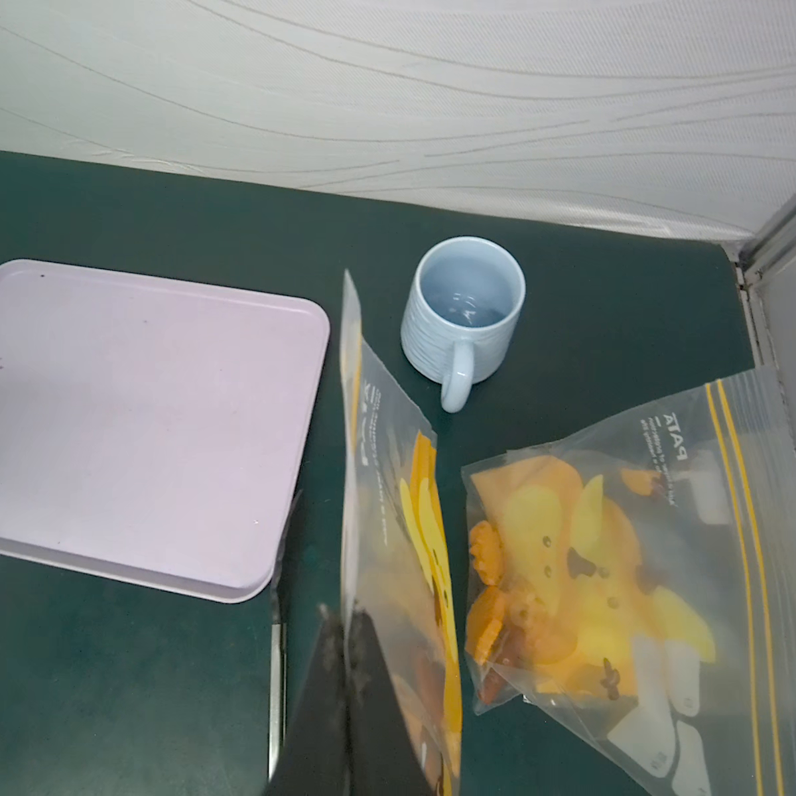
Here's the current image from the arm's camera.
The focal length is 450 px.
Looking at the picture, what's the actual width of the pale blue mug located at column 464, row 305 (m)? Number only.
0.089

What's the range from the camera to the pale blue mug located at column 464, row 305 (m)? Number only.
0.421

